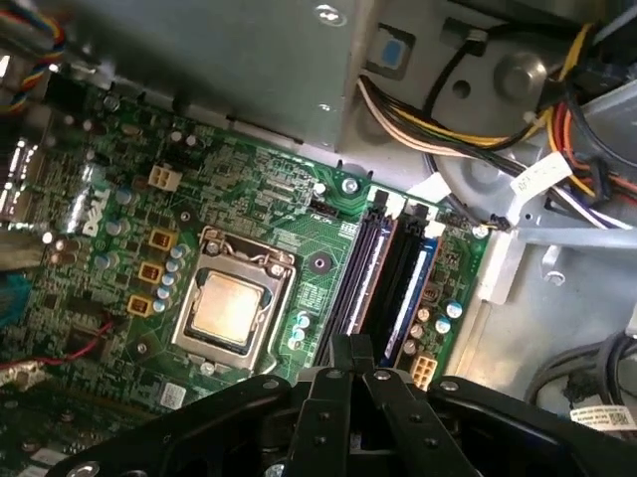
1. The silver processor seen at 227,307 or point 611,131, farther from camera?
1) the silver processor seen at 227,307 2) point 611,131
1)
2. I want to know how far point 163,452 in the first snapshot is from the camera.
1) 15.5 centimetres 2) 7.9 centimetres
2)
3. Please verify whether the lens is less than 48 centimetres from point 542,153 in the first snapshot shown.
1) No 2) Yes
2)
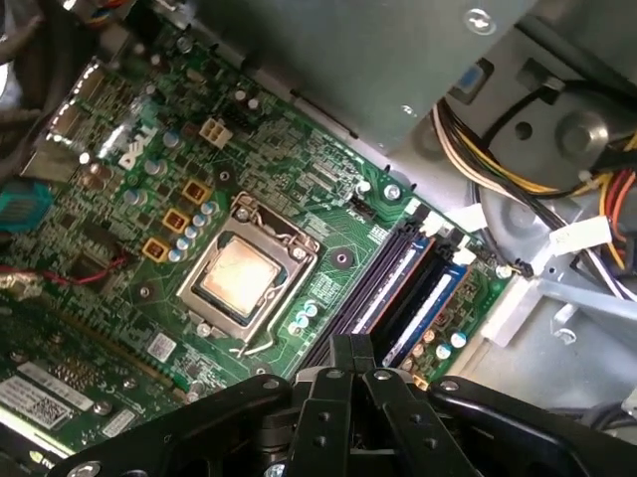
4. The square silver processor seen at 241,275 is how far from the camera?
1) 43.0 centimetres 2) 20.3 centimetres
2)
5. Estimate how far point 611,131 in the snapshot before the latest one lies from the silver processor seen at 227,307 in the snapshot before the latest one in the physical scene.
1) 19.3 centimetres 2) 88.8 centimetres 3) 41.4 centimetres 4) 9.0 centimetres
1)
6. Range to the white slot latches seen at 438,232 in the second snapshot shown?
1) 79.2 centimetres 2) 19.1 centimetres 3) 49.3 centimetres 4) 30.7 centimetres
2)
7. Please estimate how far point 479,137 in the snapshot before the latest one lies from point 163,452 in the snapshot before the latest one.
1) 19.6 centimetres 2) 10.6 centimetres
1)
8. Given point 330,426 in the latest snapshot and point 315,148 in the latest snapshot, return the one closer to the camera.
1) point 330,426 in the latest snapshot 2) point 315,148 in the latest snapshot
1)
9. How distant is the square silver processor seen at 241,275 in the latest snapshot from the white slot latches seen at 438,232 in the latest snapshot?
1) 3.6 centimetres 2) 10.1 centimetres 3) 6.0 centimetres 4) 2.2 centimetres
2)
